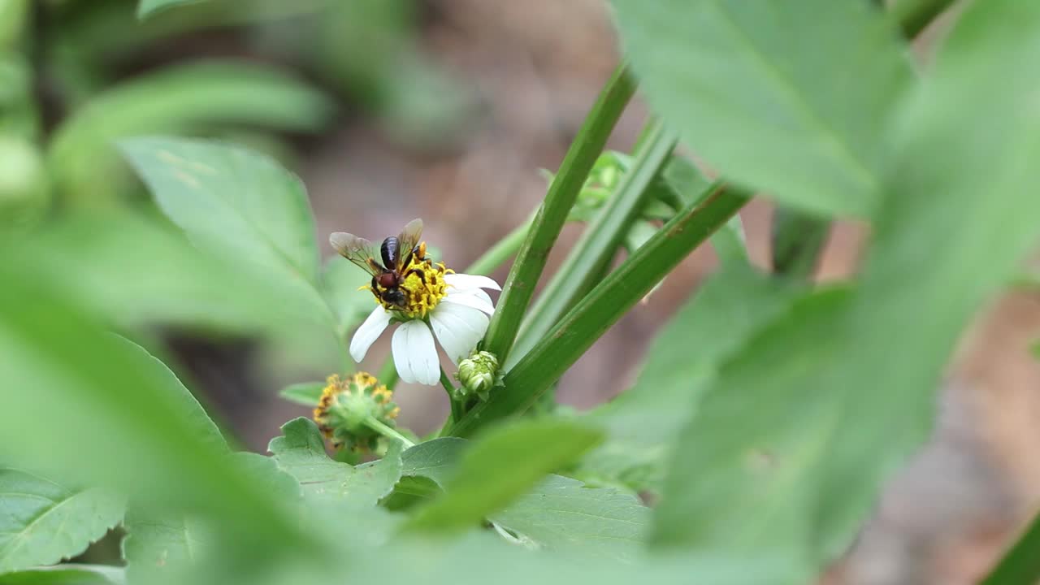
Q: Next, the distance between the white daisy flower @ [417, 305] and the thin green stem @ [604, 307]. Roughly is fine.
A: roughly 1 in
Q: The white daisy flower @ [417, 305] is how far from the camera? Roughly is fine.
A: Depth: 6 in.
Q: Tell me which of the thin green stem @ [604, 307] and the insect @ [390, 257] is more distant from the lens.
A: The insect, by depth.
